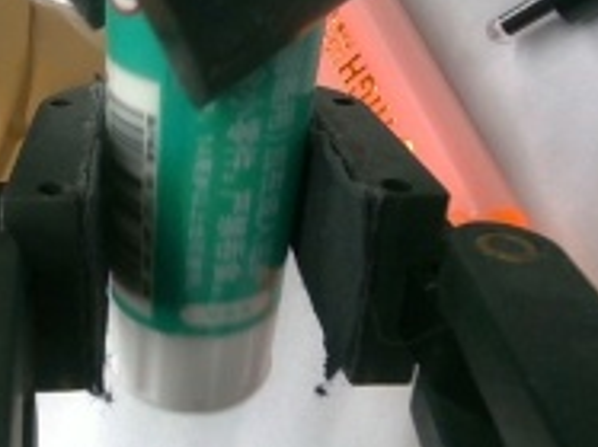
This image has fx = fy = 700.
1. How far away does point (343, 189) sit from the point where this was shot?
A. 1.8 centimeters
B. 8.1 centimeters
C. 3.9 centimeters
B
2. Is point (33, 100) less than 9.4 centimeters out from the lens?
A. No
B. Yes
A
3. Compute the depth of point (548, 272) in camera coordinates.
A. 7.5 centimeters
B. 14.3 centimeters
A
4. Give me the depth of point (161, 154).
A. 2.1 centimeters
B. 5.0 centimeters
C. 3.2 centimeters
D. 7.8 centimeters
D
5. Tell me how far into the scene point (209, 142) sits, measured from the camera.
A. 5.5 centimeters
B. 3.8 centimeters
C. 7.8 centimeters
C
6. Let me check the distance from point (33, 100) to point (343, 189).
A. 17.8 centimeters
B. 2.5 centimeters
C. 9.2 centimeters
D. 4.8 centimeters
C
